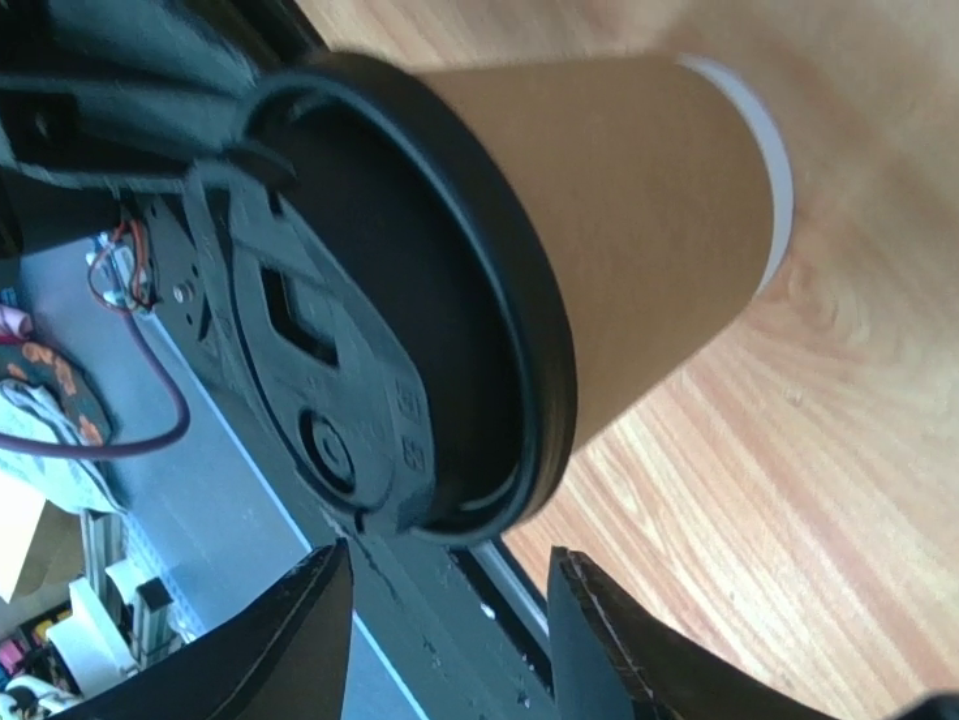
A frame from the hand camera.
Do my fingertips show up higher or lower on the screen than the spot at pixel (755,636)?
higher
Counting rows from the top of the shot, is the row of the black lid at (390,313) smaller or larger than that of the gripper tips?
smaller
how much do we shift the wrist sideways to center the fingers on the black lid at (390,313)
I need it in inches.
0.3 left
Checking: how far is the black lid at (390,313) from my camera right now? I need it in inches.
4.6
